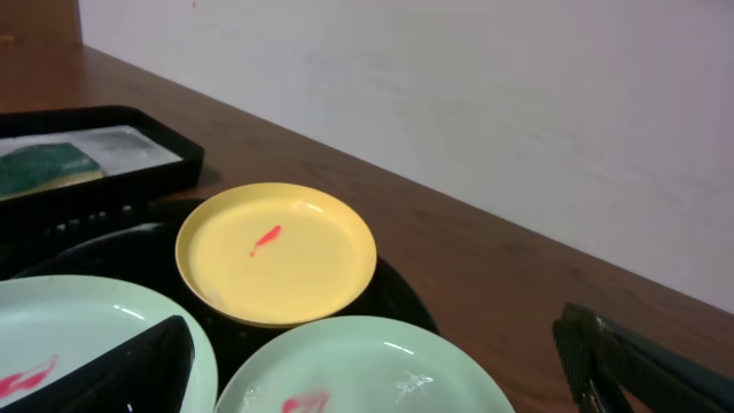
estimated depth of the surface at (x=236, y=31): 0.661 m
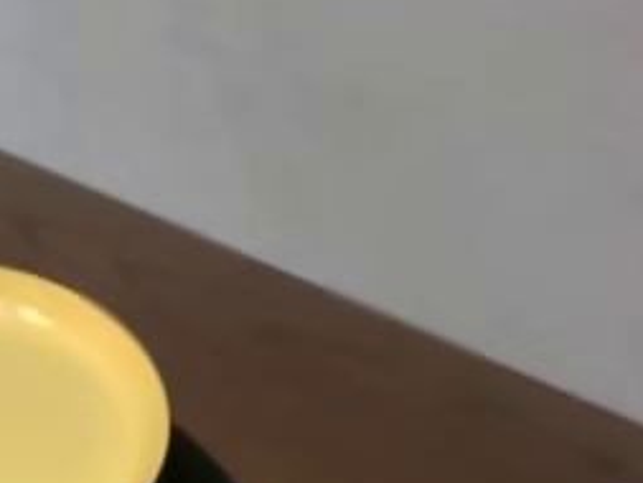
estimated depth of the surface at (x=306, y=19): 0.575 m
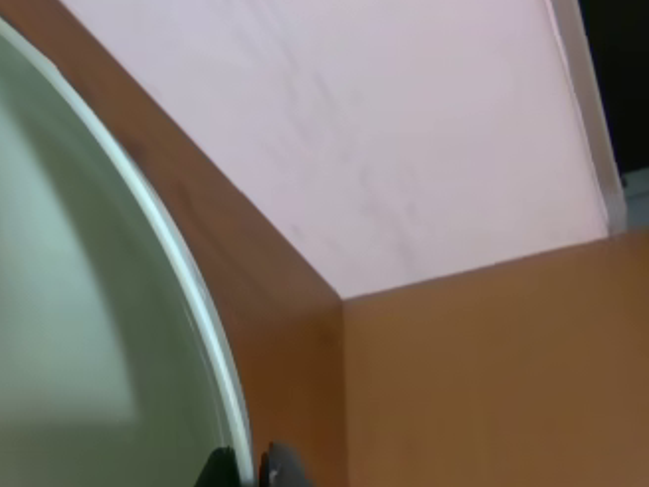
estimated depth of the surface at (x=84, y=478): 0.104 m
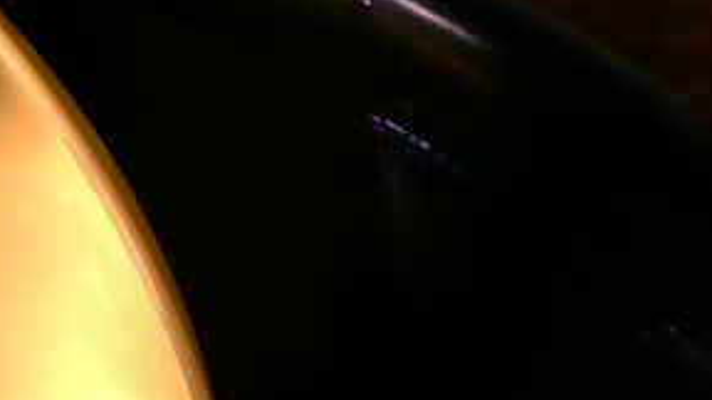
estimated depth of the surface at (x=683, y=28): 0.086 m
